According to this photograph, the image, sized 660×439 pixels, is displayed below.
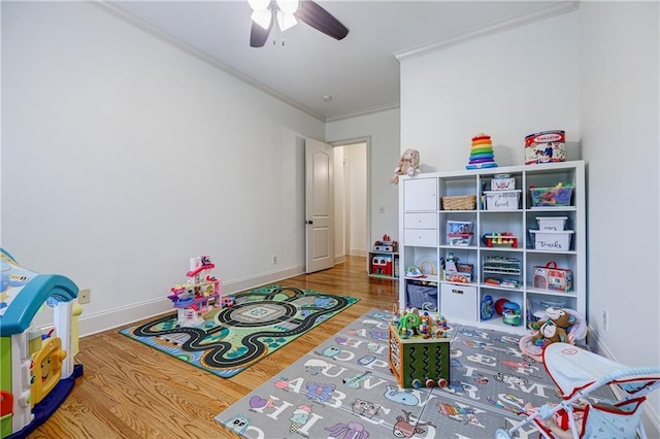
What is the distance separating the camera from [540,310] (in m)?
2.31

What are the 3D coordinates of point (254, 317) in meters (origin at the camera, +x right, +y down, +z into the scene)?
(-0.69, 0.90, 2.52)

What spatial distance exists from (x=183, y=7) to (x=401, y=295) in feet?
10.4

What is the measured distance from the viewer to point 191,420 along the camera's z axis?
49.8 inches

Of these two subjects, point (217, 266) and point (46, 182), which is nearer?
point (46, 182)

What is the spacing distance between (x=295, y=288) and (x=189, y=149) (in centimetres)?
203

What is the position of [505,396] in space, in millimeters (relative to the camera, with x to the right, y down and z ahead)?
(897, 902, 1404)

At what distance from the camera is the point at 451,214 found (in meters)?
2.68

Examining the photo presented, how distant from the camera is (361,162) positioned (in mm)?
6695

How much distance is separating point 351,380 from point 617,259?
162 cm

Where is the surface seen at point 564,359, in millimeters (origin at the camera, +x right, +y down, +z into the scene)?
(858, 511, 1007)

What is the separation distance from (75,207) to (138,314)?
3.41 ft

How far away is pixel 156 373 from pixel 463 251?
2615 mm

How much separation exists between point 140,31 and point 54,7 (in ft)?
1.91

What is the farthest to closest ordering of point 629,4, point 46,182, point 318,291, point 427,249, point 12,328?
point 318,291, point 427,249, point 46,182, point 629,4, point 12,328

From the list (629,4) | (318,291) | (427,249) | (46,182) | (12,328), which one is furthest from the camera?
(318,291)

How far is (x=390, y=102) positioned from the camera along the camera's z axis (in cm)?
426

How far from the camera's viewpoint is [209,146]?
10.1ft

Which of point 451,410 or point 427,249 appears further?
point 427,249

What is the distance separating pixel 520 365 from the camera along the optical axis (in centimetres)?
171

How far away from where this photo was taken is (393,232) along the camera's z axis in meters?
4.38

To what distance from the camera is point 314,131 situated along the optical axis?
4.75m

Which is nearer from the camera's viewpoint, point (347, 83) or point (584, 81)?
point (584, 81)
